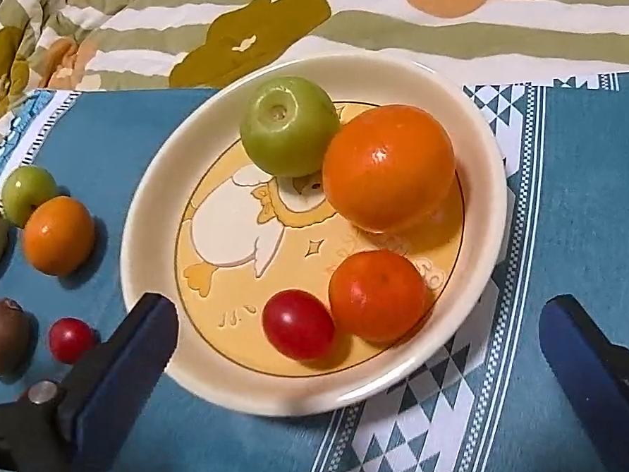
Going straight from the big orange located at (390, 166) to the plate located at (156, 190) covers 15 cm.
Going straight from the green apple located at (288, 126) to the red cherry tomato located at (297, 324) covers 9 cm.
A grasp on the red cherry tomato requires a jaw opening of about 3 cm.
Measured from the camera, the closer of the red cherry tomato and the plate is the red cherry tomato.
